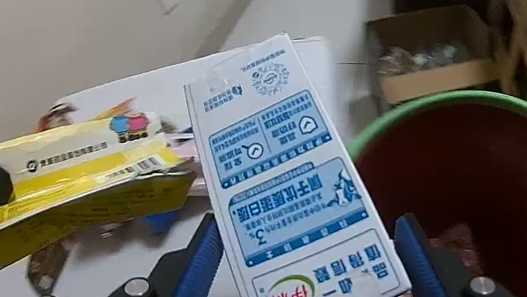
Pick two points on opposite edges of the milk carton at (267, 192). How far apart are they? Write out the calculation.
Physical size ~ 5.0 cm
Endpoints: (214, 214), (351, 159)
Apparent size = sqrt((351 - 214)**2 + (214 - 159)**2) = 148 px
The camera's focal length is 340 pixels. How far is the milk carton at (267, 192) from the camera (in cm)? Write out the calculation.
Depth = focal length * physical size / apparent size = 340 * 5.0 / 148 = 11.5 cm
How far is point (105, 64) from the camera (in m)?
0.798
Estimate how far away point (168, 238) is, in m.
0.309
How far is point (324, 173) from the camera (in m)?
0.108
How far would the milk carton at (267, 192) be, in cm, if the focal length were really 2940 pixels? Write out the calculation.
Depth = focal length * physical size / apparent size = 2940 * 5.0 / 148 = 99.3 cm
